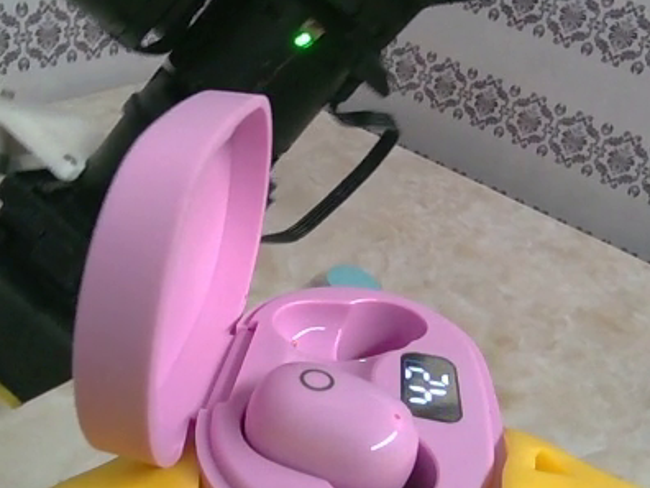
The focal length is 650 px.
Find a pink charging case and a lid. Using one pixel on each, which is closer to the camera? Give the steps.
Pink charging case: pixel (181, 378), depth ≈ 8.6 cm
Lid: pixel (178, 232), depth ≈ 6.3 cm
Comparison: 6.3 < 8.6
Closer: lid
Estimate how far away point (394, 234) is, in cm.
63.9
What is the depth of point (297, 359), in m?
0.10
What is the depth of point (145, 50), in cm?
22.1
